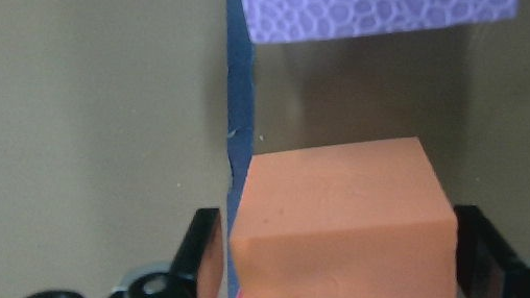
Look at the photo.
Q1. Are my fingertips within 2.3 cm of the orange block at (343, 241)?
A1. No

